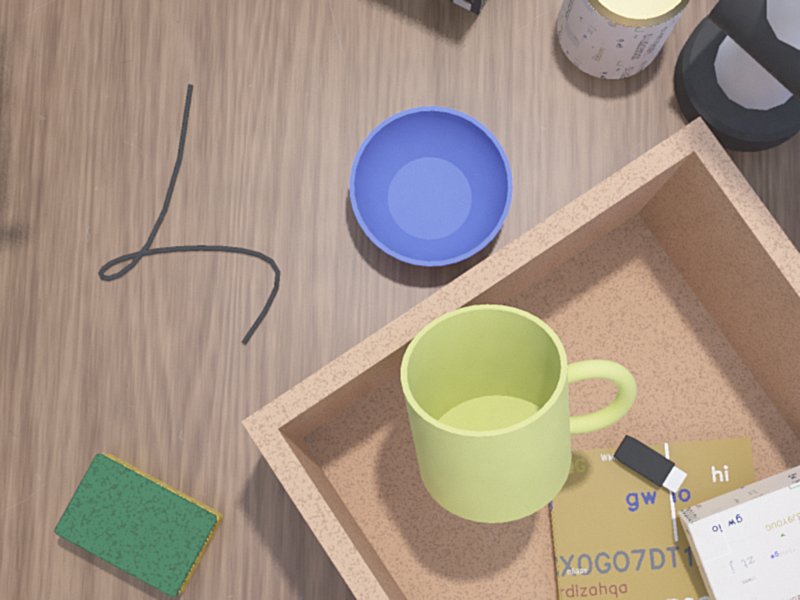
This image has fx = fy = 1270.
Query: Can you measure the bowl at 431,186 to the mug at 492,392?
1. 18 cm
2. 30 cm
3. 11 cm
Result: 1. 18 cm
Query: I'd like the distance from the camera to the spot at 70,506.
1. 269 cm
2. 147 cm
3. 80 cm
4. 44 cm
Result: 3. 80 cm
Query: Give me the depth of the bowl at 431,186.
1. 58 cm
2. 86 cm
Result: 2. 86 cm
